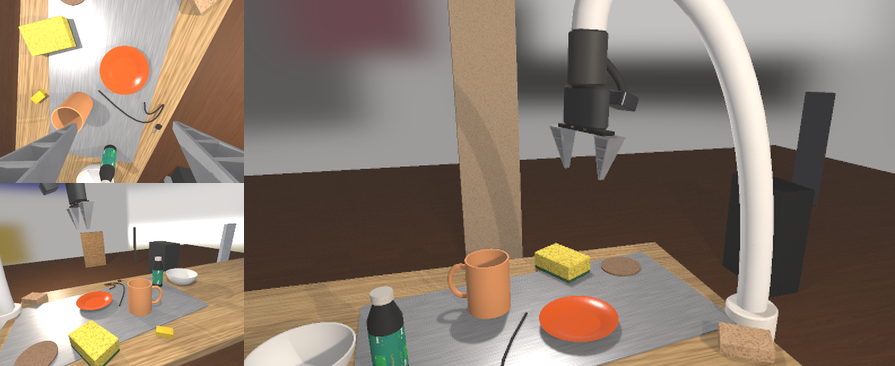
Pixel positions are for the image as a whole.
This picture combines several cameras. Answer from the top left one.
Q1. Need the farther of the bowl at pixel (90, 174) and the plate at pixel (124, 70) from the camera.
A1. bowl

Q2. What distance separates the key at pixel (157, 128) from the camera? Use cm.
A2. 44.9

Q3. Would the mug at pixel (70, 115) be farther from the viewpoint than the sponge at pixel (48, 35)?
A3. Yes

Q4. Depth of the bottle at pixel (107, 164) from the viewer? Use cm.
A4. 40.1

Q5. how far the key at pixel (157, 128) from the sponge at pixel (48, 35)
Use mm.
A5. 427

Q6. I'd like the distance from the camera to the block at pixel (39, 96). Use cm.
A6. 40.3

